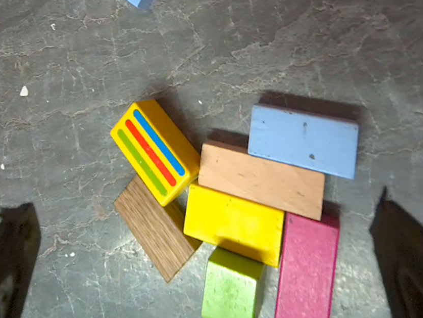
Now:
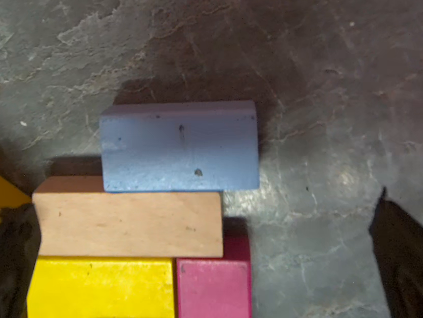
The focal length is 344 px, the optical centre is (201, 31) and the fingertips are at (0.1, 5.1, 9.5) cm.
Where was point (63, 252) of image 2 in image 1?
[214, 186]
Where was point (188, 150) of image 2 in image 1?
[307, 140]
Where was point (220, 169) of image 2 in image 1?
[327, 159]
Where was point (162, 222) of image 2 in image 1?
[282, 184]
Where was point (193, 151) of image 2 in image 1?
[310, 142]
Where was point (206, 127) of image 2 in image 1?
[322, 128]
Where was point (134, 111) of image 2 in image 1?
[274, 107]
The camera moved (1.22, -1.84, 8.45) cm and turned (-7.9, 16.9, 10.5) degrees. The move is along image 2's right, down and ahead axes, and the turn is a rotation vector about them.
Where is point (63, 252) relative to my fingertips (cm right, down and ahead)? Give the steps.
Same point in image 1: (214, 186)
Lens distortion: small
Corrected for the turn = (214, 186) rotated by (7.9, -16.9, -10.5) degrees = (136, 139)
Parallax in y = 139 - 252 = -113 px
Pixels from centre = 139 - 31 = 108 px
Depth = (focal length · move down - pixels from centre · move ahead) / parallax = (344 · (-1.84) - 108 · 8.45) / (-113) = (-632.96 - 912.6) / (-113) = -1545.56 / (-113) = 13.7 cm
Right of the camera ≈ -5.5 cm
Down from the camera ≈ 8.2 cm
From the fingertips = (right, down, depth) - fingertips = (-5.5, 8.2, 13.7) - (0.1, 5.1, 9.5) = (-5.6, 3.1, 4.2) cm
Between the fingers? no
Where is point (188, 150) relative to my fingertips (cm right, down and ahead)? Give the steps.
Same point in image 1: (307, 140)
Lens distortion: small
Corrected for the turn = (307, 140) rotated by (7.9, -16.9, -10.5) degrees = (214, 75)
Parallax in y = 75 - 150 = -75 px
Pixels from centre = 75 - 31 = 44 px
Depth = (focal length · move down - pixels from centre · move ahead) / parallax = (344 · (-1.84) - 44 · 8.45) / (-75) = (-632.96 - 371.8) / (-75) = -1004.76 / (-75) = 13.4 cm
Right of the camera ≈ -0.5 cm
Down from the camera ≈ 4.3 cm
From the fingertips = (right, down, depth) - fingertips = (-0.5, 4.3, 13.4) - (0.1, 5.1, 9.5) = (-0.6, -0.8, 3.9) cm
Between the fingers? no
